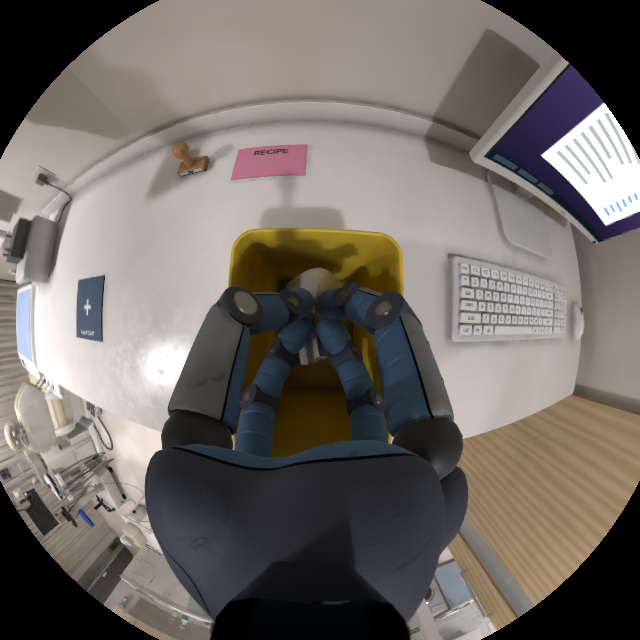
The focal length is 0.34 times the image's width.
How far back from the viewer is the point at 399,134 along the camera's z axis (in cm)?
29.6

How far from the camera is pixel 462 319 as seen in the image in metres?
0.28

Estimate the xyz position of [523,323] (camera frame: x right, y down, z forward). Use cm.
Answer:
(39.3, 0.7, 28.5)

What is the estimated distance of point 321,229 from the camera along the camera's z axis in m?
0.13

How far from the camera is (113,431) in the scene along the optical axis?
1.17m

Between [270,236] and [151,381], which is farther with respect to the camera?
[151,381]

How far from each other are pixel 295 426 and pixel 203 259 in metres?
0.27

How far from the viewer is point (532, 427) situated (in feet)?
1.64

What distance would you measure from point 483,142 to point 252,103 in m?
0.39

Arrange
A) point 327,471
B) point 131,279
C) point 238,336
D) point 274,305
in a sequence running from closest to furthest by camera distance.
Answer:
point 327,471
point 238,336
point 274,305
point 131,279

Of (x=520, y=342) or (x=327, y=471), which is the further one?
(x=520, y=342)

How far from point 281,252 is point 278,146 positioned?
0.28 meters

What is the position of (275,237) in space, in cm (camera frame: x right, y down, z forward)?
(-3.0, -5.5, 13.5)

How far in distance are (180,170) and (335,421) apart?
469mm

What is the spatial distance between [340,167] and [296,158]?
0.248 ft

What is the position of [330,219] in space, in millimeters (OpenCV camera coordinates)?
(15, -148, 295)

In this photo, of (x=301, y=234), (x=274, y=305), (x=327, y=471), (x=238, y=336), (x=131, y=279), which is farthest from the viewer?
(x=131, y=279)

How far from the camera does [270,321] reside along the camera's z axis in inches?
3.52

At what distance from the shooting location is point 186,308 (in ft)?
0.96

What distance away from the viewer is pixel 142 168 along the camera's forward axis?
284 millimetres

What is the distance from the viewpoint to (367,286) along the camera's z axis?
0.699ft

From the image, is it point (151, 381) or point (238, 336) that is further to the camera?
point (151, 381)

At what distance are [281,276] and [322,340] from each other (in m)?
0.16
